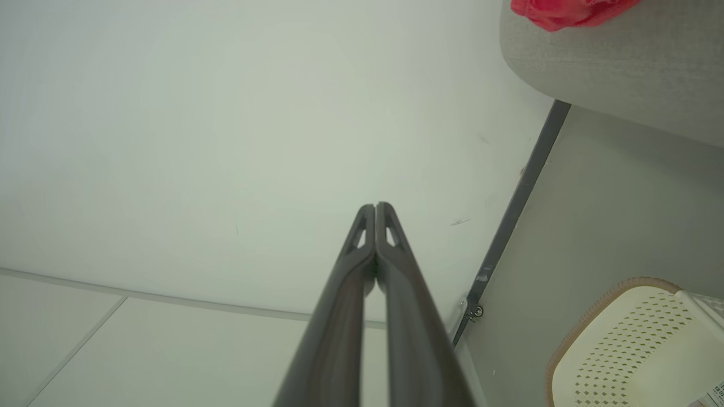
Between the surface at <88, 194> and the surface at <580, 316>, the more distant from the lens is the surface at <88, 194>.
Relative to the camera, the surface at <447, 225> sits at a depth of 91 centimeters.
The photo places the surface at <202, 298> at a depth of 109 centimeters.
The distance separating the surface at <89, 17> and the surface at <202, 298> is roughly 91 centimeters.
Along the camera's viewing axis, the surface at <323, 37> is 63 centimeters out.
